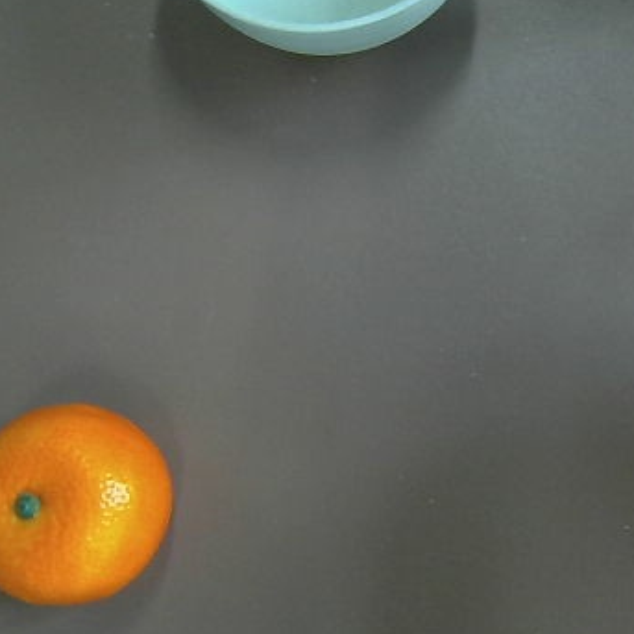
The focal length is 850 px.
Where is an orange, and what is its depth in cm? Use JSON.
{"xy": [65, 496], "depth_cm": 29.2}
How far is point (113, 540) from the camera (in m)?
0.296
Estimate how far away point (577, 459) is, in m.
0.334
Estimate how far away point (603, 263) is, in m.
0.343
